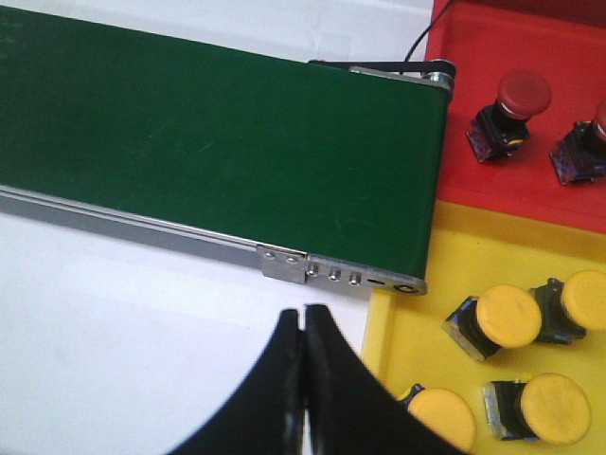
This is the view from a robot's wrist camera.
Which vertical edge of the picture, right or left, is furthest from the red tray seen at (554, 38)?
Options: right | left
left
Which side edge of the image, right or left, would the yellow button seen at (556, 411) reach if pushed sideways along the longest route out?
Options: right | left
left
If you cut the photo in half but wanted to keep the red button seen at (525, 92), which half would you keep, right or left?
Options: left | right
right
